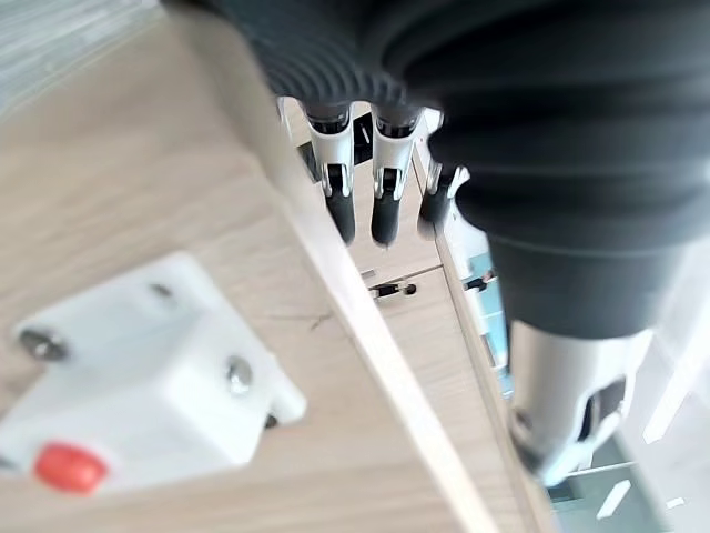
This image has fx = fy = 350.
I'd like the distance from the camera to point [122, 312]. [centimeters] It's 6 cm away.
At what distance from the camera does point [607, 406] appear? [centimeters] It's roughly 7 cm from the lens.
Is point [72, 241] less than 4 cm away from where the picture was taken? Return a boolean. False
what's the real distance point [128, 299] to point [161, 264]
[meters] They're about 0.01 m apart.
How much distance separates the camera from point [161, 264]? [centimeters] Close to 6 cm.
